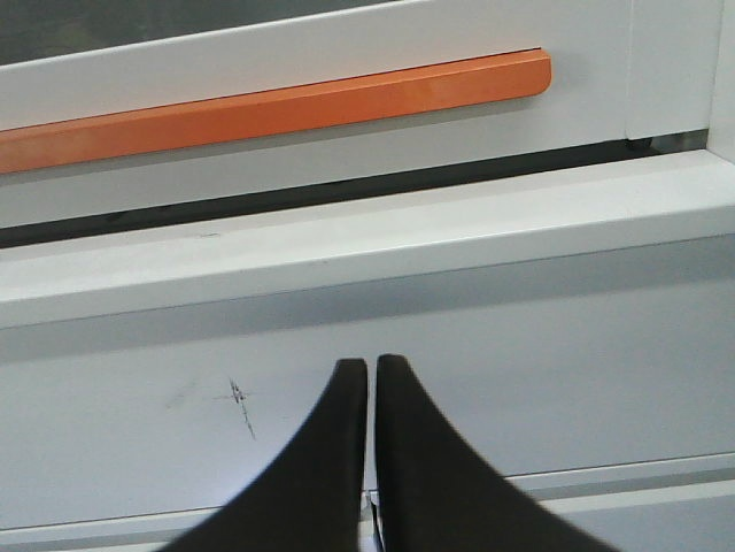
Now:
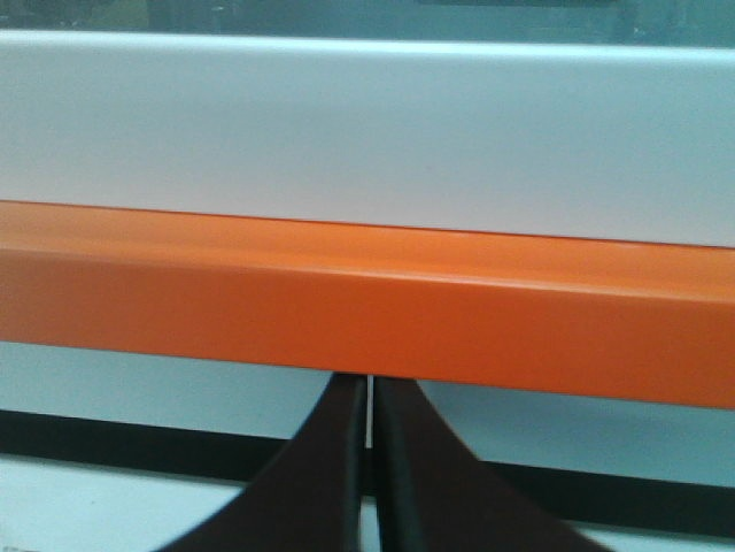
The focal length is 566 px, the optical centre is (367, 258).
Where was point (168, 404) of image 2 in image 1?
[218, 179]
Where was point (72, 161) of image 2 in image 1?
[170, 72]
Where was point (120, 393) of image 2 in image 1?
[196, 180]
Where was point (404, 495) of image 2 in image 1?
on the gripper
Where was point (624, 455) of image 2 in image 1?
[403, 156]
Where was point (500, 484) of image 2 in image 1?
on the gripper
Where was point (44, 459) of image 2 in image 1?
[165, 223]
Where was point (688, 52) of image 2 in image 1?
out of view
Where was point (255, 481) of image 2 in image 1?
on the gripper
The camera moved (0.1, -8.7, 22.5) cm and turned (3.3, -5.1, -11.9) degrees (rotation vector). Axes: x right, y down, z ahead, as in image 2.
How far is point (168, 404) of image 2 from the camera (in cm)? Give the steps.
Same point in image 1: (218, 179)
Lens distortion: small
Corrected for the turn = (218, 179) rotated by (-3.3, 5.1, 11.9) degrees = (287, 190)
Disparity in y = 190 - 404 = -214 px
Pixels from centre = 190 - 258 = -68 px
Depth = (focal length * move down - pixels from centre * move ahead) / disparity = (566 * (-8.7) - (-68) * 22.5) / (-214) = (-4924.2 - (-1530)) / (-214) = -3394.2 / (-214) = 15.9 cm
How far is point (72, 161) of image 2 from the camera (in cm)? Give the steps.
Same point in image 1: (170, 72)
Lens distortion: small
Corrected for the turn = (170, 72) rotated by (-3.3, 5.1, 11.9) degrees = (265, 81)
Disparity in x = 265 - 72 = 193 px
Pixels from centre = 265 - 367 = -102 px
Depth = (focal length * move right - pixels from centre * move ahead) / disparity = (566 * 0.1 - (-102) * 22.5) / 193 = (56.6 - (-2295)) / 193 = 2351.6 / 193 = 12.2 cm
